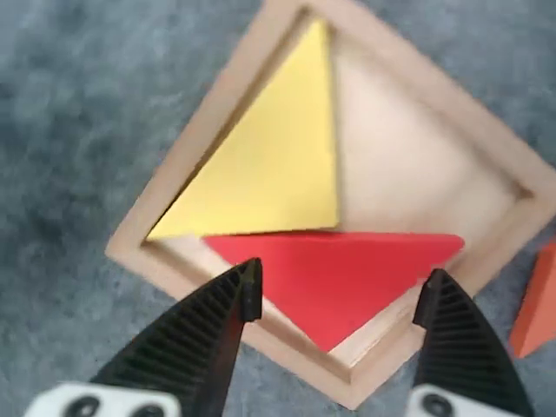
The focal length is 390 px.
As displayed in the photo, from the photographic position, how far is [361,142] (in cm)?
14.3

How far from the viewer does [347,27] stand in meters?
0.133

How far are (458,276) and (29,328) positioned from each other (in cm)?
17.9

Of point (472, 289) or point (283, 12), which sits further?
point (472, 289)

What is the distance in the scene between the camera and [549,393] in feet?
0.580

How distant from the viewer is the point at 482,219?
152 millimetres

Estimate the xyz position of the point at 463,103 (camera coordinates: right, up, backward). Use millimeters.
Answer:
(64, 34, -134)

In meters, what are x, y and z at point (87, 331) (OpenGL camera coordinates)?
(-0.078, -0.054, -0.167)

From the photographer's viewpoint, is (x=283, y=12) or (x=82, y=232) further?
(x=82, y=232)

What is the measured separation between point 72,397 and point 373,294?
0.373 feet

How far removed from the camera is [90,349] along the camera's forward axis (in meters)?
0.169

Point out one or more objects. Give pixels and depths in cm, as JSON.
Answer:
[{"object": "yellow triangle", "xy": [278, 156], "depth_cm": 14.1}, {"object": "red triangle", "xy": [347, 261], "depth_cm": 15.3}]

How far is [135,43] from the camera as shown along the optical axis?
137 millimetres

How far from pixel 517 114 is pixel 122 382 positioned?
149 mm

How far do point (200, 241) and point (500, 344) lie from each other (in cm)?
10.7

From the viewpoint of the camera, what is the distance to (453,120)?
5.39 inches

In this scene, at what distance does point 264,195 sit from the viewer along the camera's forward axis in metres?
0.145
